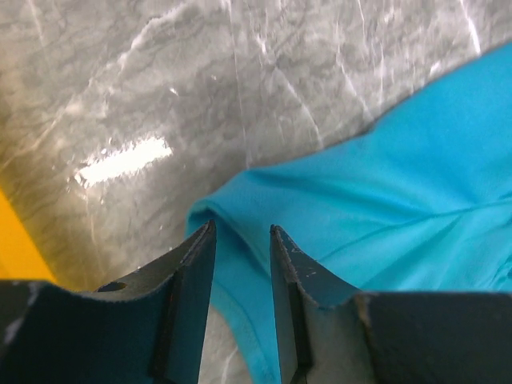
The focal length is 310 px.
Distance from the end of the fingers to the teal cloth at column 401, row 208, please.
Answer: 10.9 cm
